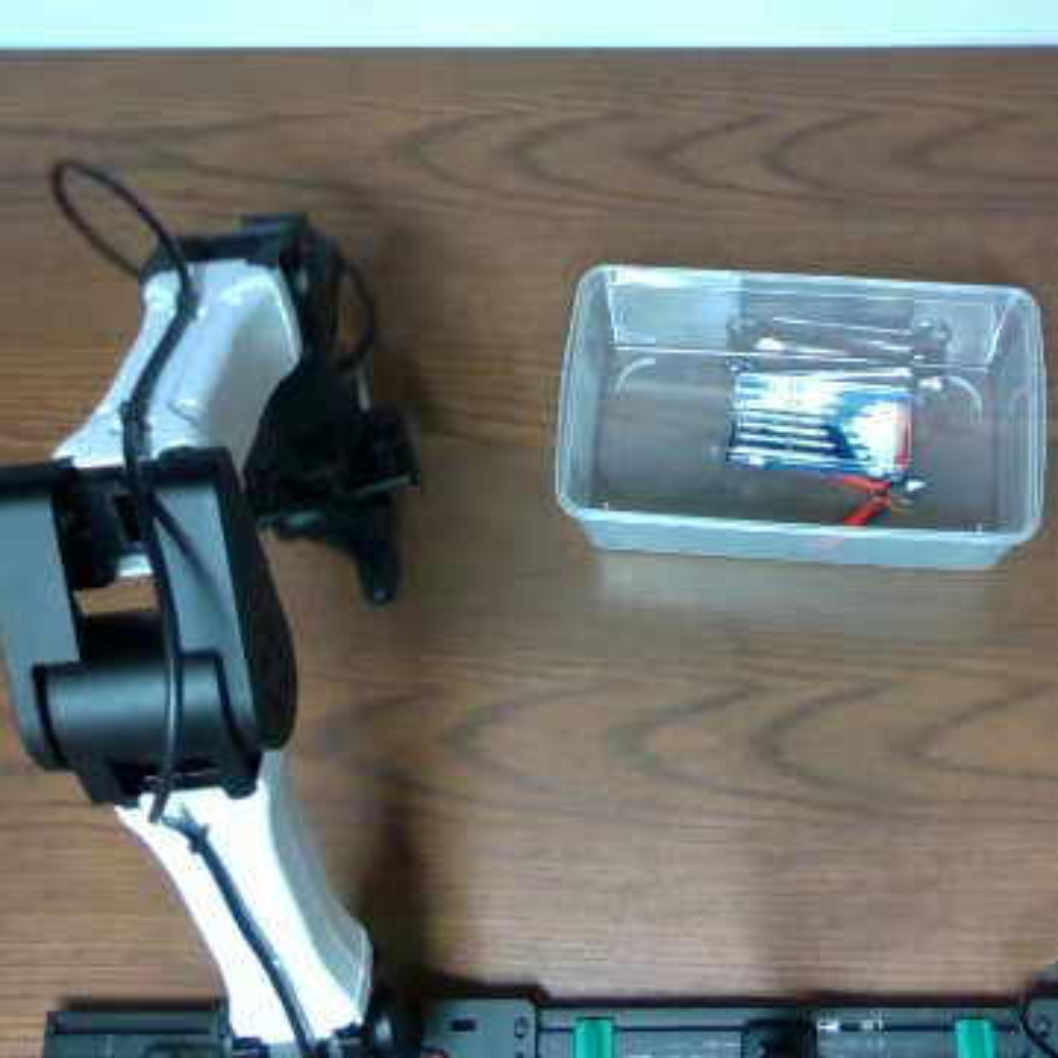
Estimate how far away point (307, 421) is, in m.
0.758
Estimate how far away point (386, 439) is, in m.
0.838
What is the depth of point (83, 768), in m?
0.525
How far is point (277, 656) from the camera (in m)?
0.552
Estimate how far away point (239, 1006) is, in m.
0.643
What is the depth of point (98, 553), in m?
0.539
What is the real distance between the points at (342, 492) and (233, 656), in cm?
31.5
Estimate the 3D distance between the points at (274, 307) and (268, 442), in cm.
14.8
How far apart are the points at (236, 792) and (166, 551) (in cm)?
10.5
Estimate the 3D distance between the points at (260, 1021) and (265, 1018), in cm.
0.4
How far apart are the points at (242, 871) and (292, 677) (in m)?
0.089
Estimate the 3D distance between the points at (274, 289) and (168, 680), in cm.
21.9
